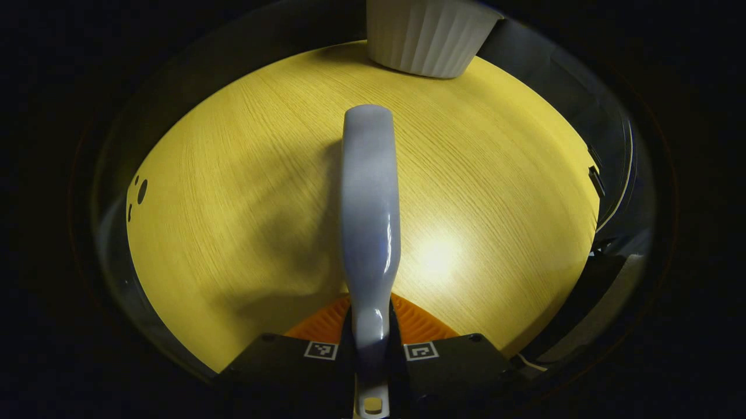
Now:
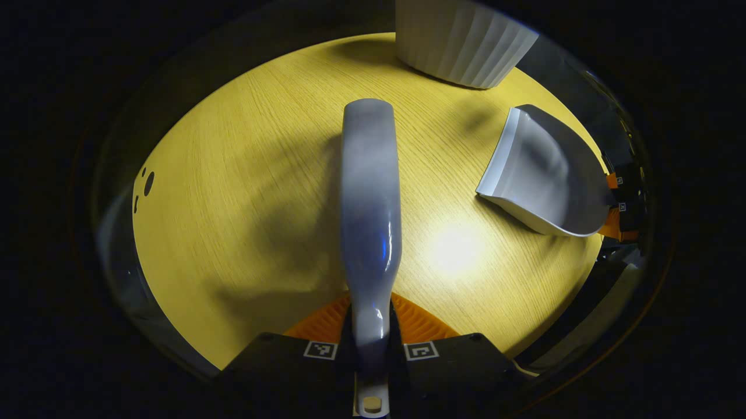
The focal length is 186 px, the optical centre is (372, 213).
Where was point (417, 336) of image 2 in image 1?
on the gripper
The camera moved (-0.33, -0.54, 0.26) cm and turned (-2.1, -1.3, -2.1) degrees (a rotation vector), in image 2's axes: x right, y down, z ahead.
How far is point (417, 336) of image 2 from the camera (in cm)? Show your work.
In image 1: it moves with the camera, so can't triangulate
Depth by eye ≈ 7.3 cm
